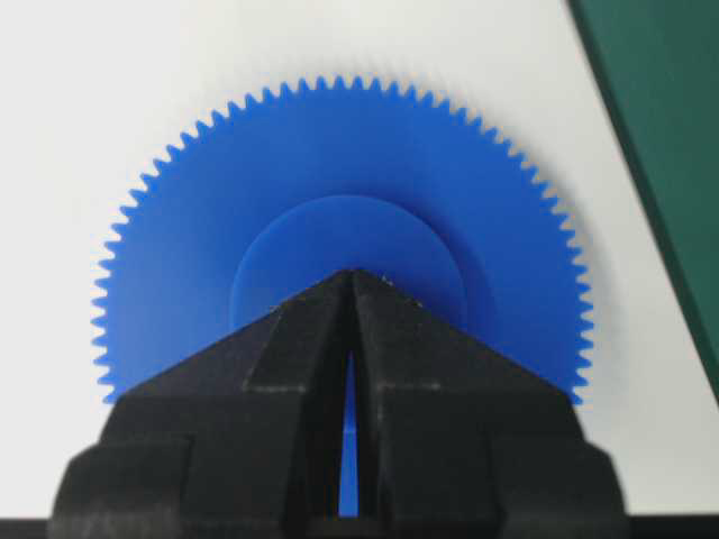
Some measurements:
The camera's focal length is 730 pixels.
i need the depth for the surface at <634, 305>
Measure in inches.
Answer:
7.5 inches from the camera.
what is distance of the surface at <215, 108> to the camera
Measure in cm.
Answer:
I'd say 19.7 centimetres.
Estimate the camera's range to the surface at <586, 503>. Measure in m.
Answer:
I'd estimate 0.065 metres.
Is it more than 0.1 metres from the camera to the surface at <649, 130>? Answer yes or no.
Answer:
Yes.
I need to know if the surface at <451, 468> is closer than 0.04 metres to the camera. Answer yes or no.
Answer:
No.
